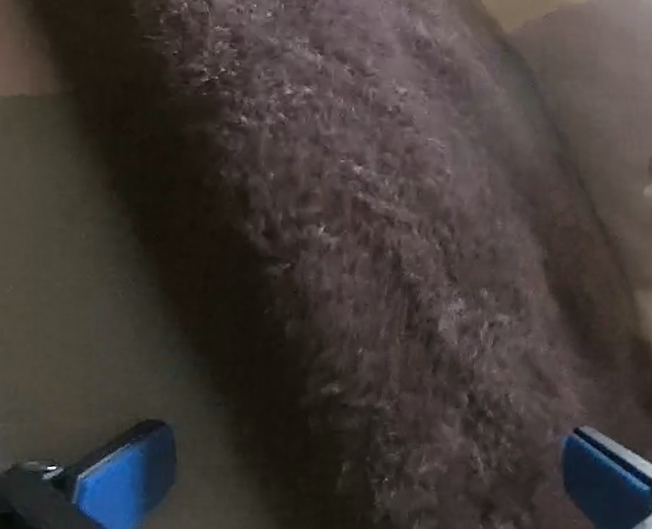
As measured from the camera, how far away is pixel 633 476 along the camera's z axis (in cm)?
9.6

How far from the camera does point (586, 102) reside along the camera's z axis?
1.538 ft

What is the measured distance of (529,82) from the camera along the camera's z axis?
1.613ft

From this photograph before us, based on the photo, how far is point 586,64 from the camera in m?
0.462

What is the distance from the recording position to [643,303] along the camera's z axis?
459mm

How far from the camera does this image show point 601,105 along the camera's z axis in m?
0.461

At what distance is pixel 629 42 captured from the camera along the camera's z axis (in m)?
0.447

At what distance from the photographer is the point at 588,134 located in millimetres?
472

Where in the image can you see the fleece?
[306, 177]
